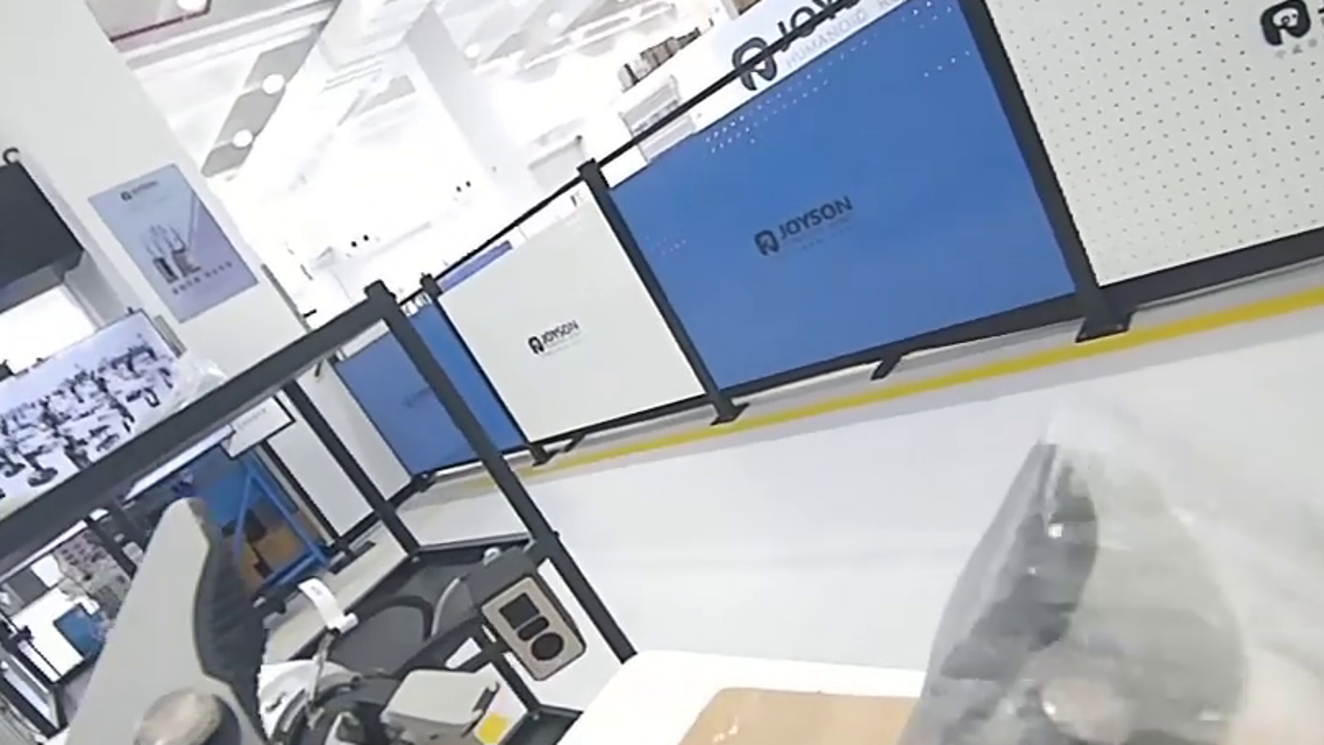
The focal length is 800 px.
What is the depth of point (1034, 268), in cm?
203.9
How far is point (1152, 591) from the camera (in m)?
0.076
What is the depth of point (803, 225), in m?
2.316
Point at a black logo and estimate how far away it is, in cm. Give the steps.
Location: (794, 228)
Edge pixels: (755, 247), (852, 206)
Size in the image = sqrt((852 - 755)**2 + (247 - 206)**2) = 105 px
Real size ~ 32.1 cm
Depth = focal length * real size / size in the image = 800 * 32.1 / 105 = 244.6 cm
